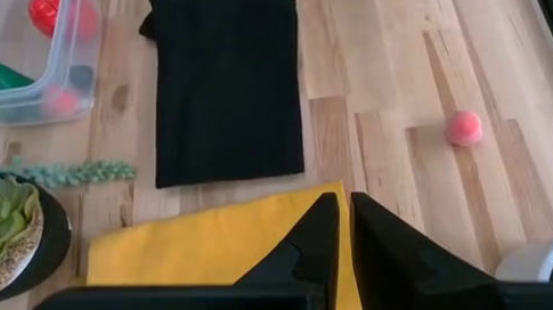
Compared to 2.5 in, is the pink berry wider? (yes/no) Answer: no
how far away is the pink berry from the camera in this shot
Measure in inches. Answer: about 13.4 in
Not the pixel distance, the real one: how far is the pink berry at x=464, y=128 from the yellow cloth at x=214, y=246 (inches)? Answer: about 9.8 in
